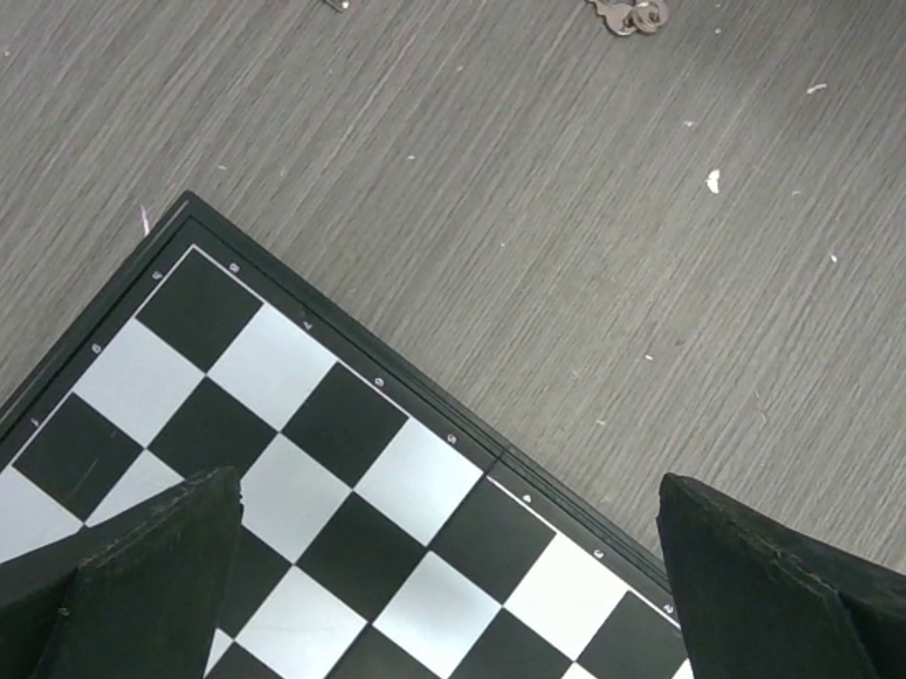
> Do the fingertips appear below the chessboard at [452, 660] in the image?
no
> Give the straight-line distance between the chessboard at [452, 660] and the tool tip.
14.8 cm
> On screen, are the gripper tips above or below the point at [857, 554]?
above
